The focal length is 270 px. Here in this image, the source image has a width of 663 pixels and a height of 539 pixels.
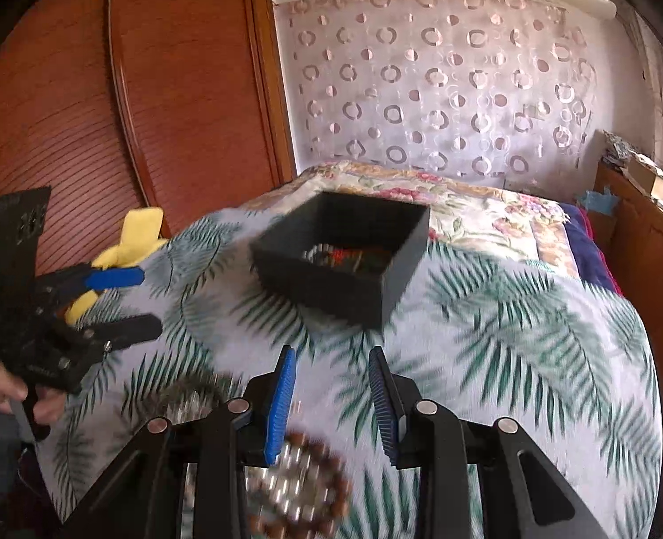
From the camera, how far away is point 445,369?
175 millimetres

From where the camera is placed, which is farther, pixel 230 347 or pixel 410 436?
pixel 230 347

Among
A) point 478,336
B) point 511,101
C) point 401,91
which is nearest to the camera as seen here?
point 478,336

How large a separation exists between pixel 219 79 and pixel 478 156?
1.705 metres

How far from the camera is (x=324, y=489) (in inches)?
4.52

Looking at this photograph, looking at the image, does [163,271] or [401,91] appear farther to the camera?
[401,91]

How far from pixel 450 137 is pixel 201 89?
5.312 feet

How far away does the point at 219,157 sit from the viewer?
1027 mm

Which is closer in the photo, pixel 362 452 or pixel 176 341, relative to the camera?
pixel 362 452

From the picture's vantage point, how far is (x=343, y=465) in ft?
0.410

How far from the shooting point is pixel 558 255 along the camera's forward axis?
690 mm

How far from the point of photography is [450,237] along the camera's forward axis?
82.7 centimetres

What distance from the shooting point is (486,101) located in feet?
4.538

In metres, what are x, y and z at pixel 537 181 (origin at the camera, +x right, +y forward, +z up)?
(1.486, 1.499, 0.669)

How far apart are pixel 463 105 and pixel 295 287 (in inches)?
76.73

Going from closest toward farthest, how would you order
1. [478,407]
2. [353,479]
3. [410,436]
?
[410,436] < [353,479] < [478,407]

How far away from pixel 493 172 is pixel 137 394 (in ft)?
7.116

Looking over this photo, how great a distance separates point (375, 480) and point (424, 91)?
2.085 meters

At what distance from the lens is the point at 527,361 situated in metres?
0.164

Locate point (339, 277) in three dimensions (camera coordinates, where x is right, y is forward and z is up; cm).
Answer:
(0.6, 19.5, -0.6)

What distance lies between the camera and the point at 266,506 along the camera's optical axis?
0.111 metres

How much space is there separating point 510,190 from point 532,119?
58.6cm

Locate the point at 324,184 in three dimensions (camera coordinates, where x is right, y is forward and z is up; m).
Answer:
(-0.031, 1.225, 0.393)
